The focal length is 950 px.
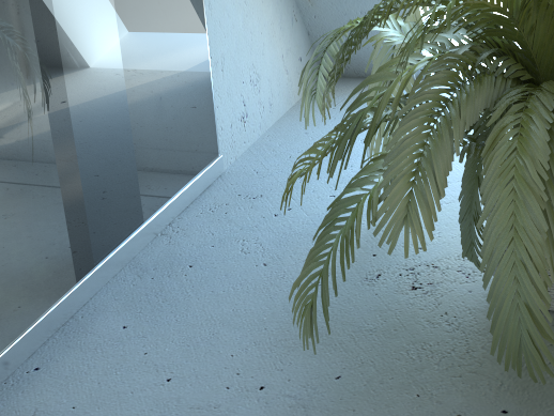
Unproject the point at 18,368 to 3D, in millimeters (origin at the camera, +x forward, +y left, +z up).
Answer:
(2008, 544, -337)

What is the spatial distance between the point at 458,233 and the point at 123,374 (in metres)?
0.95

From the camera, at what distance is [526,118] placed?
5.49 ft

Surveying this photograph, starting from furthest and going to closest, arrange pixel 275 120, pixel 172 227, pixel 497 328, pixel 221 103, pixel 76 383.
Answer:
pixel 275 120
pixel 221 103
pixel 172 227
pixel 76 383
pixel 497 328

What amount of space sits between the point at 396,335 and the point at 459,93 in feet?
1.86

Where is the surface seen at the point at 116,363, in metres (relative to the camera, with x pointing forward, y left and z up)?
(2.00, 0.34, -0.32)

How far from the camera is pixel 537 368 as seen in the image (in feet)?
5.51

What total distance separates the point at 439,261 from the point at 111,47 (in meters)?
0.94

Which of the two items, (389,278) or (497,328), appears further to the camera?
(389,278)

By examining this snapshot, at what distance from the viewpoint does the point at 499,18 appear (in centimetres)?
179

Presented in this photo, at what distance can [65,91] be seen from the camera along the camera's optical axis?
2.08m

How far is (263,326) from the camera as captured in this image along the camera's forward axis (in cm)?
209

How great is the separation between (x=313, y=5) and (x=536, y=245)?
1.97m

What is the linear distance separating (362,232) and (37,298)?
2.81 feet

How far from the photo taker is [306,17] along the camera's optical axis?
136 inches

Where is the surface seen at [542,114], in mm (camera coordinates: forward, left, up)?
(1664, -465, 164)

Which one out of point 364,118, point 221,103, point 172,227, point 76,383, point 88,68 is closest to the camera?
point 364,118

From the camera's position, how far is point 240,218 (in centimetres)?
260

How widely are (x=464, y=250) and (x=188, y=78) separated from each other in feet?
3.44

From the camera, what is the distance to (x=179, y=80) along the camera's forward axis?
2.59 meters

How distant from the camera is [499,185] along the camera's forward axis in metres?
1.64

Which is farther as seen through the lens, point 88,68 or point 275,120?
point 275,120

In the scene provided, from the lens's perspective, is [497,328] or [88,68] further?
[88,68]
